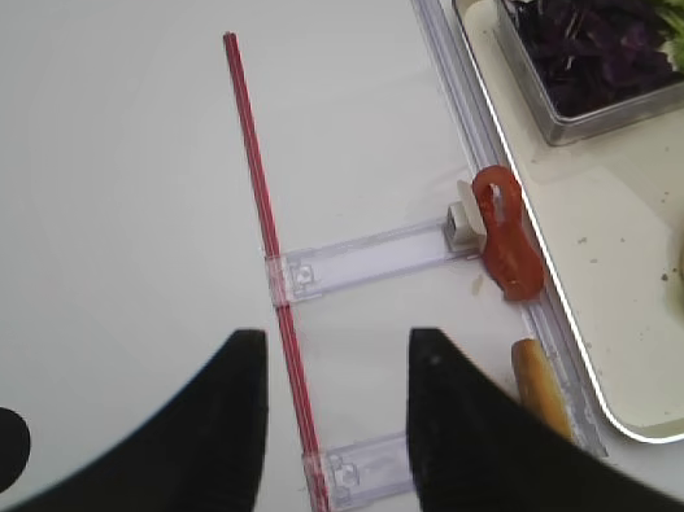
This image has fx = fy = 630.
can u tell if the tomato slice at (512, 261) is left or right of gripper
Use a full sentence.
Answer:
Relative to the end effector, the tomato slice at (512, 261) falls on the right.
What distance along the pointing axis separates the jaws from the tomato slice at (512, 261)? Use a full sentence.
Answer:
Depth-wise, along the approach, the tomato slice at (512, 261) lies in front of the fingers by 284 millimetres.
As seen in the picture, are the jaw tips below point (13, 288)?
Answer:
Yes.
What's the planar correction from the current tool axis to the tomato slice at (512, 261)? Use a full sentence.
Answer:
To line the gripper up with the tomato slice at (512, 261) in its own frame, it should move 121 millimetres to the right and 106 millimetres down.
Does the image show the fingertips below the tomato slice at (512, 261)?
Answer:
Yes.
